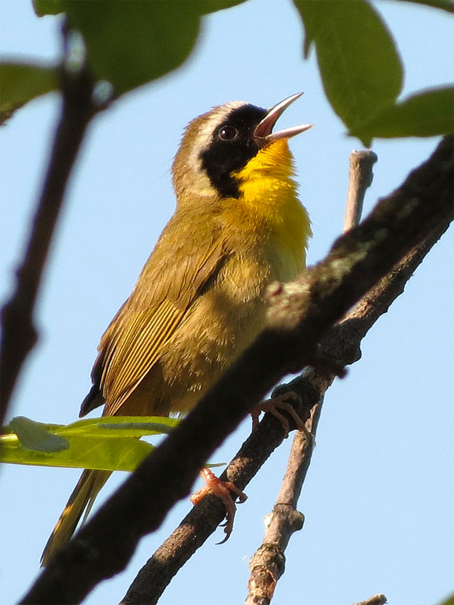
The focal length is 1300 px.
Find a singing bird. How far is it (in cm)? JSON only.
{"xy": [201, 277], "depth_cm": 28.6}
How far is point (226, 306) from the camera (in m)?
0.280
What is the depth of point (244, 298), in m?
0.276
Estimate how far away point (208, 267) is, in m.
0.285
